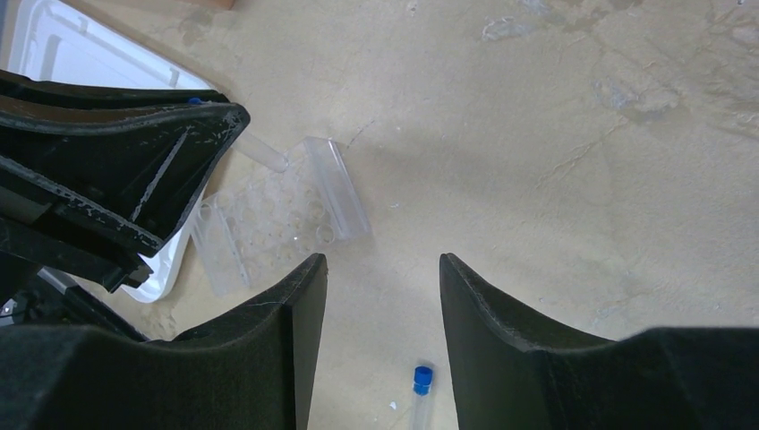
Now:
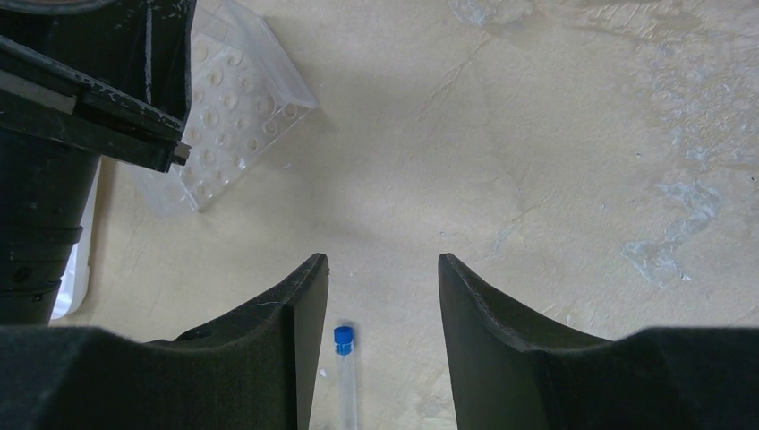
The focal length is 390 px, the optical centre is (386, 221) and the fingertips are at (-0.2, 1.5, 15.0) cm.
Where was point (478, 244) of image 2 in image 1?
[577, 317]
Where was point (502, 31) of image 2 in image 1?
[641, 119]
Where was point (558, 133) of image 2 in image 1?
[681, 228]
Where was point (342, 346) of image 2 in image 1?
[422, 386]
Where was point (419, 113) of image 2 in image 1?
[539, 181]
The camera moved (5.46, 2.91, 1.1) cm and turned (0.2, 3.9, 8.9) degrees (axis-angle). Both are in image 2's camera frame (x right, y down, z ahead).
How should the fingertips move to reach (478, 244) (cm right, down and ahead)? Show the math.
Same point in image 1: (577, 317)
Lens distortion: small
Corrected for the turn = (577, 317) rotated by (-0.2, -3.9, -8.9) degrees = (557, 288)
Disparity in x = 557 − 478 = 79 px
Pixels from centre = 557 − 386 = 171 px
Depth = (focal length × move right − pixels from centre × move ahead) / disparity = (390 × 5.46 − 171 × 1.1) / 79 = (2129.4 − 188.1) / 79 = 1941.3 / 79 = 24.6 cm
Right of the camera = (x − centre x) × depth / focal length = (478 − 386) × 24.6 / 390 = 5.8 cm
Down from the camera = (y − centre y) × depth / focal length = (244 − 221) × 24.6 / 390 = 1.5 cm
From the fingertips = (right, down, depth) − fingertips = (5.8, 1.5, 24.6) − (-0.2, 1.5, 15.0) = (6.0, 0.0, 9.6) cm
Between the fingers? no
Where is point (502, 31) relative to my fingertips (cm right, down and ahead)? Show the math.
Same point in image 1: (641, 119)
Lens distortion: small
Corrected for the turn = (641, 119) rotated by (-0.2, -3.9, -8.9) degrees = (587, 90)
Disparity in x = 587 − 502 = 85 px
Pixels from centre = 587 − 386 = 201 px
Depth = (focal length × move right − pixels from centre × move ahead) / disparity = (390 × 5.46 − 201 × 1.1) / 85 = (2129.4 − 221.1) / 85 = 1908.3 / 85 = 22.5 cm
Right of the camera = (x − centre x) × depth / focal length = (502 − 386) × 22.5 / 390 = 6.7 cm
Down from the camera = (y − centre y) × depth / focal length = (31 − 221) × 22.5 / 390 = -11.0 cm
From the fingertips = (right, down, depth) − fingertips = (6.7, -11.0, 22.5) − (-0.2, 1.5, 15.0) = (6.9, -12.5, 7.5) cm
Between the fingers? no
